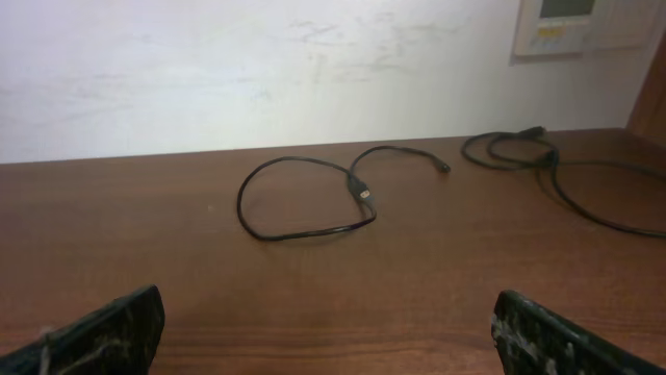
Give the depth of point (x=253, y=248) relative to the camera. In millimeters, please. Roughly is fine. Return JSON. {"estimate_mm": 382}
Tell me the distance from the viewpoint to point (x=369, y=260). In millimeters, please. Roughly is fine. Return JSON. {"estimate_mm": 355}
how far between point (x=468, y=82) and point (x=369, y=260)
In millimeters, please. Roughly is fine. Return JSON. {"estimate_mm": 394}
Given point (x=554, y=106) and point (x=404, y=242), return the one farther from the camera. Return JSON. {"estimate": "point (x=554, y=106)"}
Distance from point (x=554, y=106) to point (x=645, y=211)? In millimeters, please. Roughly is fine. Return JSON. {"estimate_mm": 269}
Tell me the distance between point (x=535, y=146) and point (x=253, y=248). In millimeters, please. Roughly is fine. Return JSON. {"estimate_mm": 502}
